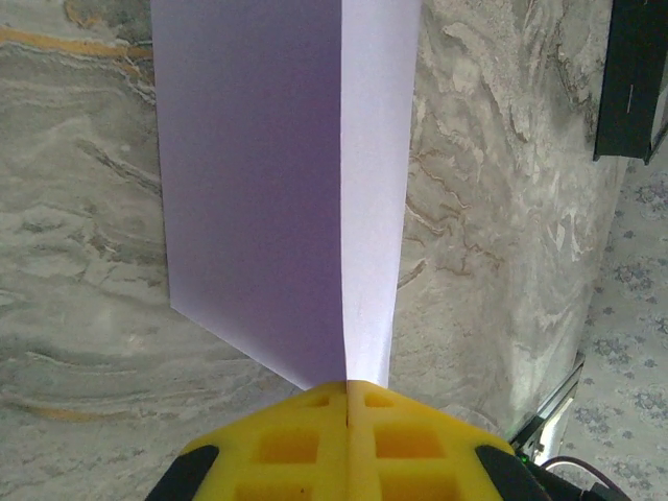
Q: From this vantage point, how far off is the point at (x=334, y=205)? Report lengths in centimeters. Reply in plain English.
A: From the lens, the point at (x=334, y=205) is about 7.7 cm away.
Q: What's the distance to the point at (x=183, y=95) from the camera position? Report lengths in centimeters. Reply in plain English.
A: The depth of the point at (x=183, y=95) is 8.5 cm.
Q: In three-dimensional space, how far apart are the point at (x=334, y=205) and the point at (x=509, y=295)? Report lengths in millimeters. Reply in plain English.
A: The point at (x=509, y=295) lies at a distance from the point at (x=334, y=205) of about 256 mm.
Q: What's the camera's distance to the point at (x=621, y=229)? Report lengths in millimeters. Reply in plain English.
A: The z-distance from the camera to the point at (x=621, y=229) is 581 mm.
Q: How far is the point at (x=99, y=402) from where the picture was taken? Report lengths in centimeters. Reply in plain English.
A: The point at (x=99, y=402) appears at a camera distance of 9.7 cm.
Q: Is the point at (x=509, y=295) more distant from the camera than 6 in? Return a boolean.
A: true
